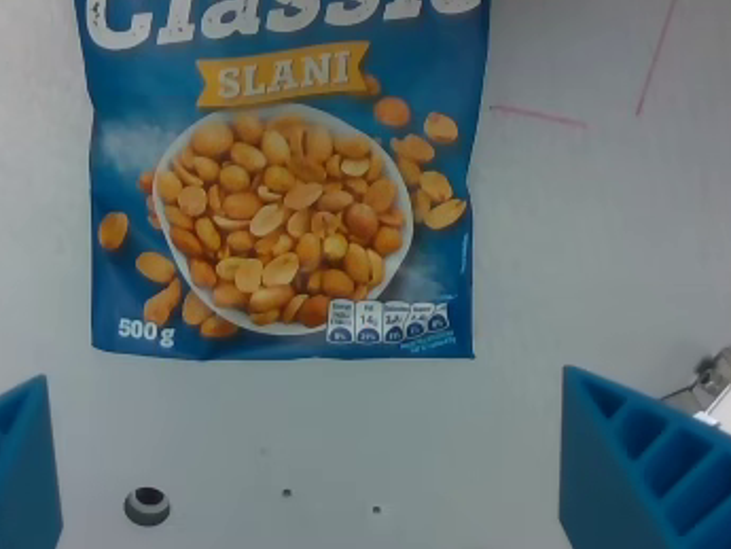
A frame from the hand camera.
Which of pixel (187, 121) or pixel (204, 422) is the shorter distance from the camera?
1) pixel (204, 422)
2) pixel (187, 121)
2) pixel (187, 121)
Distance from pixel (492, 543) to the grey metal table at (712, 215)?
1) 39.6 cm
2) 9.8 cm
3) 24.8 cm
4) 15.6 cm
4) 15.6 cm
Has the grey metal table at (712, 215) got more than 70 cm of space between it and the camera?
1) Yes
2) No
2) No
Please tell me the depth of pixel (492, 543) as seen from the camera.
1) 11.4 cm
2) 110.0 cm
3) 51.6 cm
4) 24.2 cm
3) 51.6 cm
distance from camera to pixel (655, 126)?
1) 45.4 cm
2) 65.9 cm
1) 45.4 cm
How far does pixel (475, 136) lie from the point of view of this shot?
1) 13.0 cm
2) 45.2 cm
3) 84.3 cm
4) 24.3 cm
2) 45.2 cm
